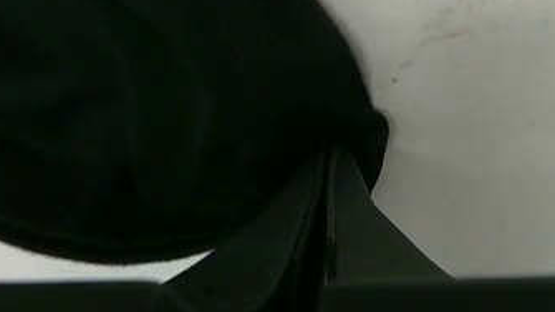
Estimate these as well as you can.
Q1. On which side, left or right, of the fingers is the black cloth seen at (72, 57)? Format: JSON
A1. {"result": "left"}

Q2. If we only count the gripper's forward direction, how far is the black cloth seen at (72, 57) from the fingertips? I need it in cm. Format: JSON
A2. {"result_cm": 4.6}

